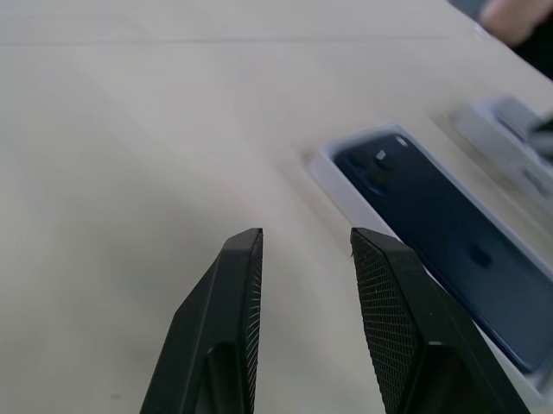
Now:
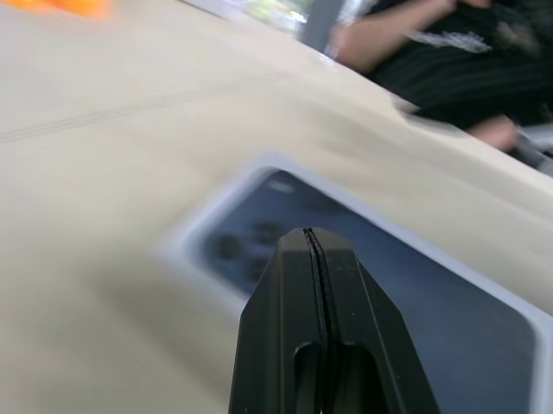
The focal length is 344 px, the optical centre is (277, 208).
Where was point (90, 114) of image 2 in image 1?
[306, 41]
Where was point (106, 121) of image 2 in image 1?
[316, 48]
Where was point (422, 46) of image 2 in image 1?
out of view
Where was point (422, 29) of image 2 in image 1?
out of view
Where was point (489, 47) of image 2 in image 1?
out of view
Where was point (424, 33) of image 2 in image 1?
out of view
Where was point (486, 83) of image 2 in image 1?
out of view
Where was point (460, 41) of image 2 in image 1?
out of view
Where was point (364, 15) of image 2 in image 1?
out of view
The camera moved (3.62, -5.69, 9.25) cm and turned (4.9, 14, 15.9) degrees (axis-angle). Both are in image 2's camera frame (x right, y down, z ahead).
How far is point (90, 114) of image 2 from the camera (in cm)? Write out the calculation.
Same point in image 1: (306, 41)
Lens distortion: small
Without the rotation = (306, 41) rotated by (-4.9, -14, -15.9) degrees = (180, 82)
Shift in x = 180 - 90 = 90 px
Pixels from centre = 180 - 277 = -97 px
Depth = (focal length * move right - pixels from centre * move ahead) / shift = (344 * 3.62 - (-97) * 9.25) / 90 = (1245.28 - (-897.25)) / 90 = 2142.53 / 90 = 23.8 cm
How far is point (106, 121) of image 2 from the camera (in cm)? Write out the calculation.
Same point in image 1: (316, 48)
Lens distortion: small
Without the rotation = (316, 48) rotated by (-4.9, -14, -15.9) degrees = (192, 87)
Shift in x = 192 - 106 = 86 px
Pixels from centre = 192 - 277 = -85 px
Depth = (focal length * move right - pixels from centre * move ahead) / shift = (344 * 3.62 - (-85) * 9.25) / 86 = (1245.28 - (-786.25)) / 86 = 2031.53 / 86 = 23.6 cm
